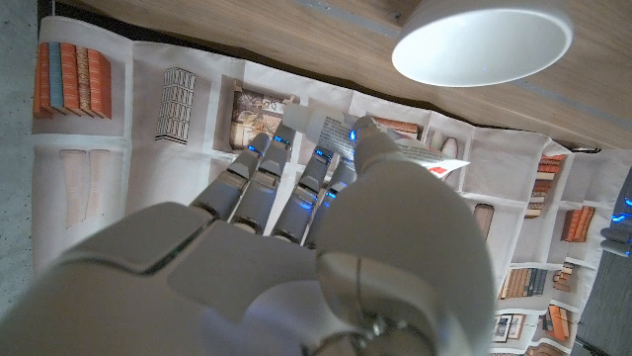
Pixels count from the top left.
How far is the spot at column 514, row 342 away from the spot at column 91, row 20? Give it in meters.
They're about 1.430 m apart.
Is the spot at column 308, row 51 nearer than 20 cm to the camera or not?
no
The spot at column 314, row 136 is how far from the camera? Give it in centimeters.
14.3 cm from the camera.
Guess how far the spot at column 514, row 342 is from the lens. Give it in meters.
Roughly 0.761 m.
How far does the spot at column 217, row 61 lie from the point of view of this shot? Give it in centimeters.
The depth is 44.1 cm.
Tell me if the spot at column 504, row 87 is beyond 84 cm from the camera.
no
